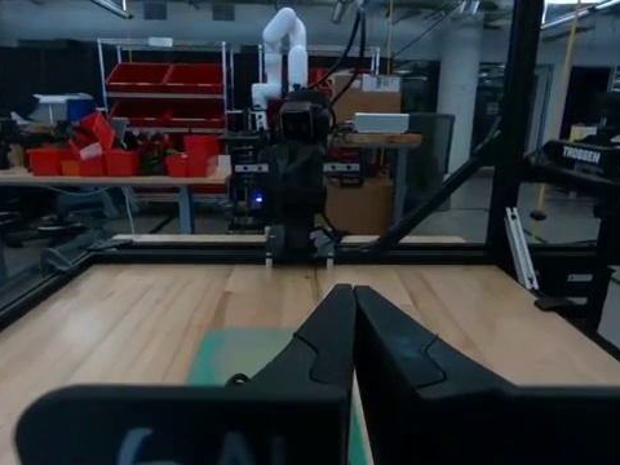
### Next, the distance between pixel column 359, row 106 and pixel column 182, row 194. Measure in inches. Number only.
49.2

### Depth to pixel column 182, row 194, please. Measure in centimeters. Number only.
247.3

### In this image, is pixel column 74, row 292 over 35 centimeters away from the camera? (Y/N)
Y.

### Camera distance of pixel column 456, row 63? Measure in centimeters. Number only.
473.9

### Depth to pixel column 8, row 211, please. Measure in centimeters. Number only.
349.3

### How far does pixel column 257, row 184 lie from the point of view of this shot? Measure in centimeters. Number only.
60.9

